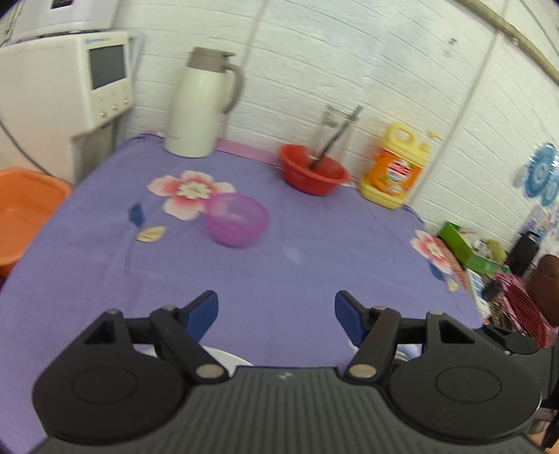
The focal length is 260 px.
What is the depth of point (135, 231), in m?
0.336
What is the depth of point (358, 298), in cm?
39.7
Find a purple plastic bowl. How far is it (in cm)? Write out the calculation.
Position in the image: (238, 220)
Edges: (205, 220), (270, 220)
Span in pixels = 270 - 205 = 65 px
True span: about 10.0 cm
Depth = focal length * true span / span in pixels = 260 * 10.0 / 65 = 40.0 cm
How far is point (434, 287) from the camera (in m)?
0.491
